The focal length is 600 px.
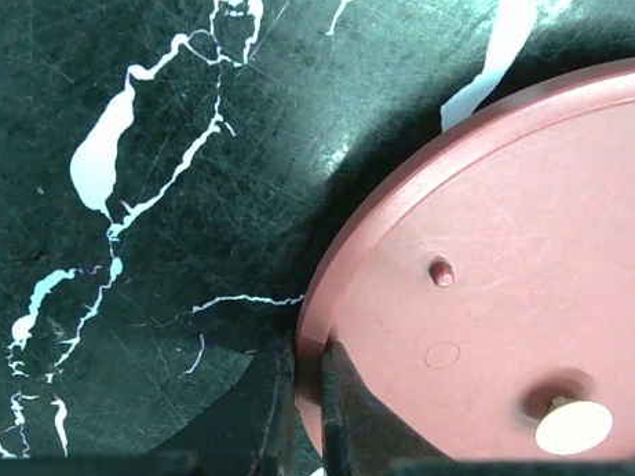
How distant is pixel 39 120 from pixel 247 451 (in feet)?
0.234

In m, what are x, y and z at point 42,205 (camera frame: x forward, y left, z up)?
(0.118, 0.054, 0.006)

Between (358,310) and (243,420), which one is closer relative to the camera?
(243,420)

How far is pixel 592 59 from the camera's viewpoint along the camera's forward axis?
0.119 meters

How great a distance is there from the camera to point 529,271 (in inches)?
5.32

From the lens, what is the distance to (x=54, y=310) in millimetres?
131

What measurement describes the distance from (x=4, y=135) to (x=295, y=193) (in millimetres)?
55

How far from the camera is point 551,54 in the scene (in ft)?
0.385

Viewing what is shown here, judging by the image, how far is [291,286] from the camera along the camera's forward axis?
138mm

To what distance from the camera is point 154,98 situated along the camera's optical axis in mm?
110

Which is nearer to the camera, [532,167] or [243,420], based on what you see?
[243,420]

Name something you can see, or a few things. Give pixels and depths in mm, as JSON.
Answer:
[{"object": "lid", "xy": [626, 245], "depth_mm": 134}]

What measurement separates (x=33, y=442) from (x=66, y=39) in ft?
0.351

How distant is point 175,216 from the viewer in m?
0.124

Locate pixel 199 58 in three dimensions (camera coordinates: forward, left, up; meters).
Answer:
(0.107, 0.021, 0.031)

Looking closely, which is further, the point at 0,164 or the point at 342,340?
the point at 342,340

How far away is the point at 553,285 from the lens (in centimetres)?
13.8

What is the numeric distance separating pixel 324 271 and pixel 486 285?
0.040m
